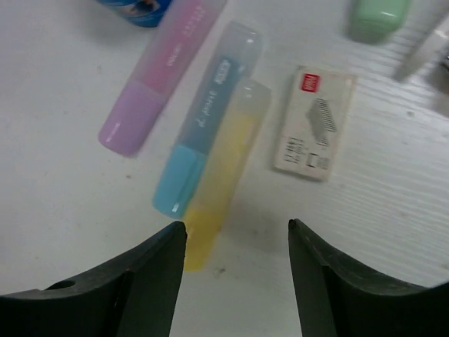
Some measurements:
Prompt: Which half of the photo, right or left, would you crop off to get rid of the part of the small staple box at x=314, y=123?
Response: right

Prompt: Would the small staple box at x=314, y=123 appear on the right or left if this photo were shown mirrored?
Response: left

